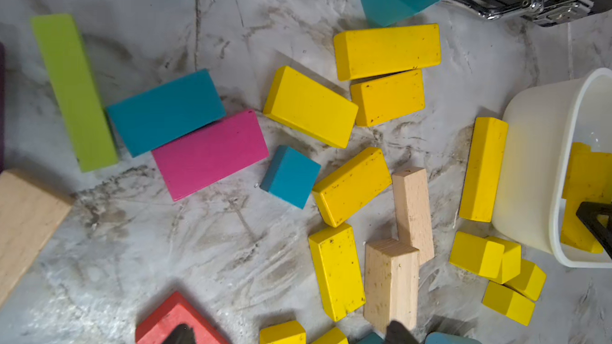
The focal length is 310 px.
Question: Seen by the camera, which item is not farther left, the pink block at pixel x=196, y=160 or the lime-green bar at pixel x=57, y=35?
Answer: the pink block

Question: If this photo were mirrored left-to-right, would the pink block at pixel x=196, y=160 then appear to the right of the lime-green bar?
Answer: no

